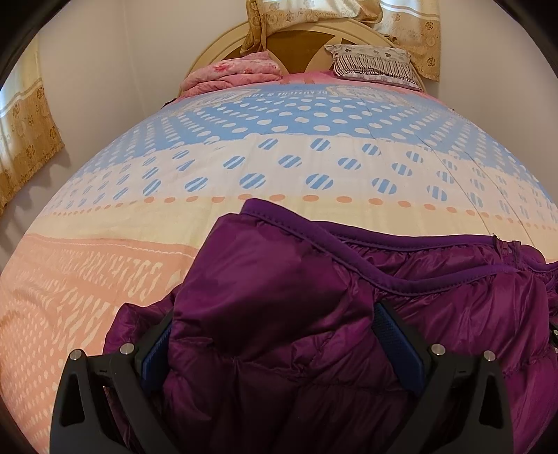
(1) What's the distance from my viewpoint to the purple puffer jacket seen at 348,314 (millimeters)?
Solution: 93
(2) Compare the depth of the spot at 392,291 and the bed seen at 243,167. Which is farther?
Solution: bed seen at 243,167
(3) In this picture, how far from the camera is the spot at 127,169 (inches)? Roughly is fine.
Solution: 13
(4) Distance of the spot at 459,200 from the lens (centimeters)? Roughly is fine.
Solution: 19
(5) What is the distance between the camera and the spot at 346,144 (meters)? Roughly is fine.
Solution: 0.29
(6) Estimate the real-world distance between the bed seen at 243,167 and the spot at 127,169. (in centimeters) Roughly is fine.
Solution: 27
